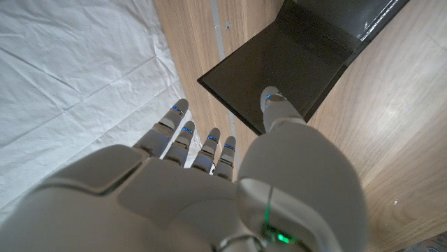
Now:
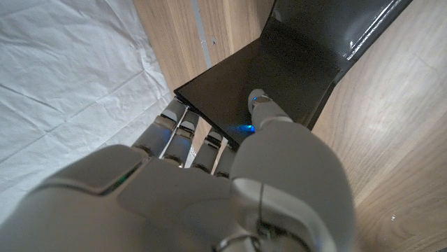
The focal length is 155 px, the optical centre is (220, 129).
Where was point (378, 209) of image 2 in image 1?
[382, 194]
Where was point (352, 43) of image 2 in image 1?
[367, 23]
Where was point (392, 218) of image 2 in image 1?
[395, 203]
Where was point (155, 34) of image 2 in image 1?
[168, 20]
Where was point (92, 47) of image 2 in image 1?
[109, 29]
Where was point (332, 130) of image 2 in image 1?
[341, 114]
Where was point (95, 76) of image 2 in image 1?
[110, 59]
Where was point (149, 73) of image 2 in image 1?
[160, 60]
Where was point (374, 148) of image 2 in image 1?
[381, 131]
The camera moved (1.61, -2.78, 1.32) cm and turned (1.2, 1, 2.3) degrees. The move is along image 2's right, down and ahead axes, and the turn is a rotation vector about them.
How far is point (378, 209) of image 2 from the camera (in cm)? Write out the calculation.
Match in image 1: (382, 194)
Lens distortion: small, but non-square pixels can throw off triangulation
Depth by eye ≈ 28.2 cm
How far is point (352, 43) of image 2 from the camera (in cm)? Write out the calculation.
Match in image 1: (367, 23)
Lens distortion: small, but non-square pixels can throw off triangulation
Depth by eye ≈ 17.7 cm
